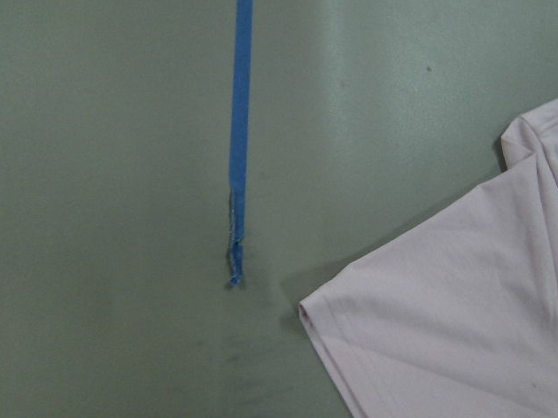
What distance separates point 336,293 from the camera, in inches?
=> 8.9
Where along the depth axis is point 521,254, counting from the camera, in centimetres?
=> 25.2
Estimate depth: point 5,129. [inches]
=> 8.9
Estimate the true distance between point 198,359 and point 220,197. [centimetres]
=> 8.7
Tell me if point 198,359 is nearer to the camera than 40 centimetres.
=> Yep
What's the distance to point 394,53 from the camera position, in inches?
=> 10.5
